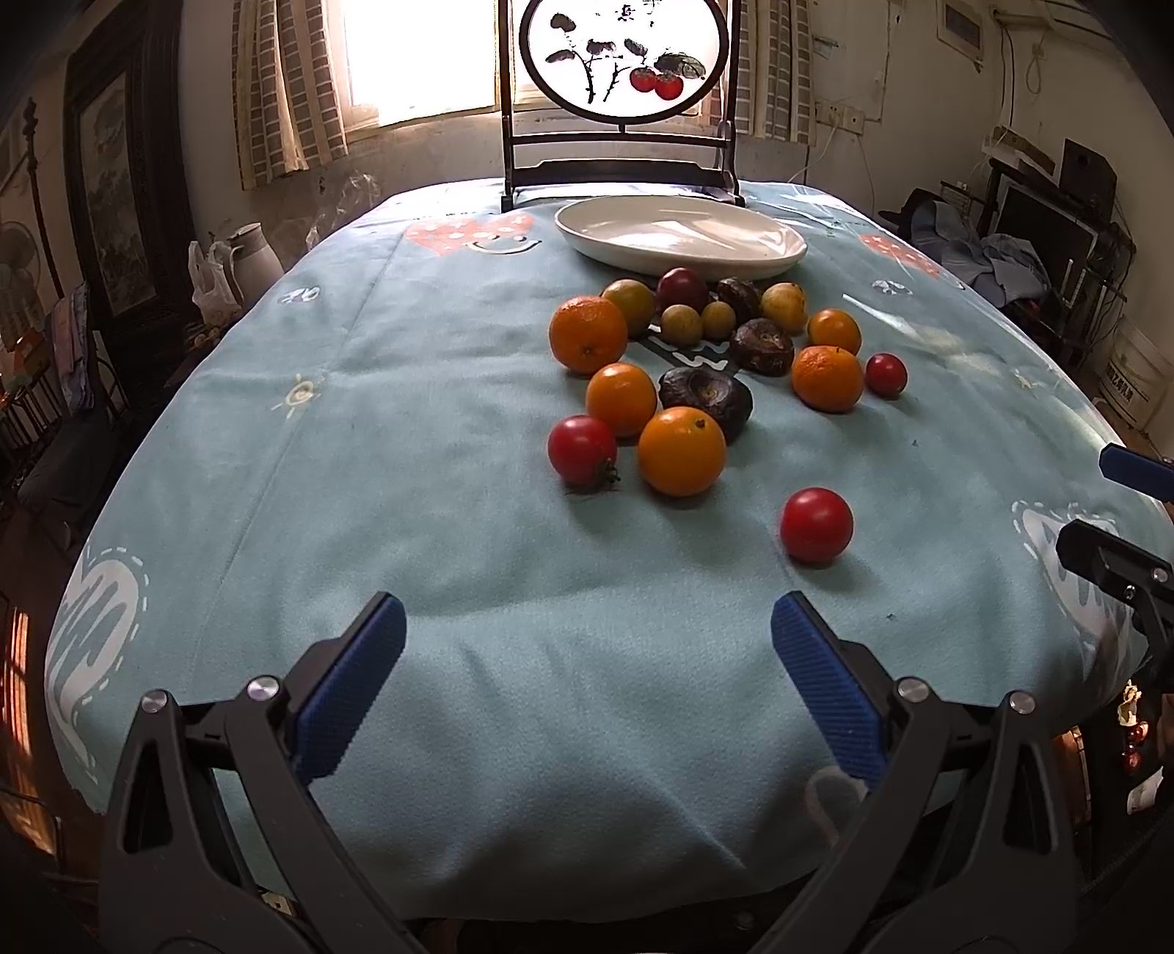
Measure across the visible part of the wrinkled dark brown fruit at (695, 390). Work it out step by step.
Actual size ≈ 4.8 cm
Opposite edges: (664, 373), (747, 419)
Size in the image = √((747 - 664)² + (419 - 373)²) = 95 px
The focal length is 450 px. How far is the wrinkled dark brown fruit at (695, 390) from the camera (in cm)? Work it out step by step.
Depth = focal length · actual size / size in the image = 450 · 4.8 / 95 = 22.7 cm
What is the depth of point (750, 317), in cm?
28.3
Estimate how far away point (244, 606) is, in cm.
14.7
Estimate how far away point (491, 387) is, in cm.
25.4
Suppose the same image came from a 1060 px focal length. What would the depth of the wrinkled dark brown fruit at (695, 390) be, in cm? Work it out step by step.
Depth = focal length · actual size / size in the image = 1060 · 4.8 / 95 = 53.6 cm
